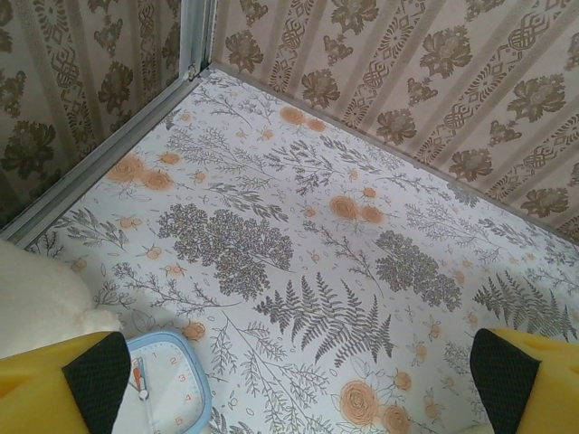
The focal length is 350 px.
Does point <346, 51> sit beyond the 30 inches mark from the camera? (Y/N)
N
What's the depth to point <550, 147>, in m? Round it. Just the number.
0.52
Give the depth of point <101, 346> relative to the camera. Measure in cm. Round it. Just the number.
8
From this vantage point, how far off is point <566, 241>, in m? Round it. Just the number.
0.58
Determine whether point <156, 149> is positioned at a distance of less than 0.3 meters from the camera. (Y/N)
N
